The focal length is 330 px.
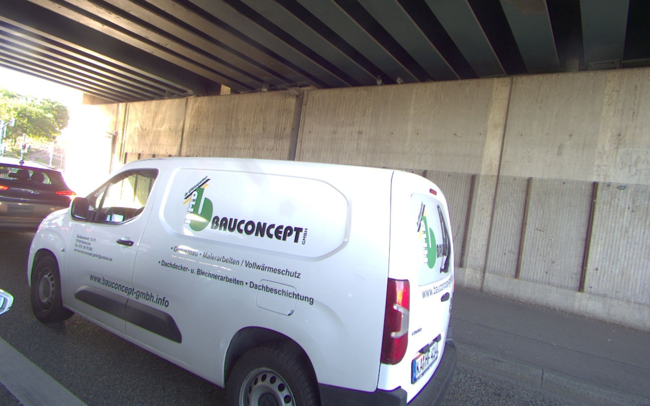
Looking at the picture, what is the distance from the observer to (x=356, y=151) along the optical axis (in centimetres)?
886

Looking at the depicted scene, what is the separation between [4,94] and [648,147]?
87506mm

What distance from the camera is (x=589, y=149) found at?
6.33 meters

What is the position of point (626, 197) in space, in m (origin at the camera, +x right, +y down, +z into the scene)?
(5.39, -0.25, 6.01)

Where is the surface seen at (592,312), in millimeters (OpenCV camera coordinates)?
(4915, 1781, 6163)

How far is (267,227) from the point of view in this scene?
2.14 m

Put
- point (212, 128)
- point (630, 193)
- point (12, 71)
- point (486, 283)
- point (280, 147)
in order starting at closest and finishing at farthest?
point (630, 193), point (486, 283), point (280, 147), point (212, 128), point (12, 71)

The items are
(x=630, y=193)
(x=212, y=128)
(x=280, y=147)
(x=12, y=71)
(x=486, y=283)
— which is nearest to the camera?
(x=630, y=193)

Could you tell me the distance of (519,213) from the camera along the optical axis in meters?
6.84

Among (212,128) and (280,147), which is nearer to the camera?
(280,147)

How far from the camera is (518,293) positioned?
6.78 m

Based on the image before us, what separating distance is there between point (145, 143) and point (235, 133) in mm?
5370

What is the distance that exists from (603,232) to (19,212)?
10.8 m

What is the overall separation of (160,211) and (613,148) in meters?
7.56

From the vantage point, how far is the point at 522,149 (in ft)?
22.6

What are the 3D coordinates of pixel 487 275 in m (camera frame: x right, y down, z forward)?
(3.38, 1.29, 7.01)

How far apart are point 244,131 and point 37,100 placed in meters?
81.7

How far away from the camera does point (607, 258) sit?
20.0ft

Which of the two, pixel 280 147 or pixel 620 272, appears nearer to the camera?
pixel 620 272

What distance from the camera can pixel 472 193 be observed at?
7.32 m

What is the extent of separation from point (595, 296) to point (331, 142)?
665 cm

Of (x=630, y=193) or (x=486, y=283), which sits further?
(x=486, y=283)

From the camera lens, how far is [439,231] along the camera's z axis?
2.24 metres
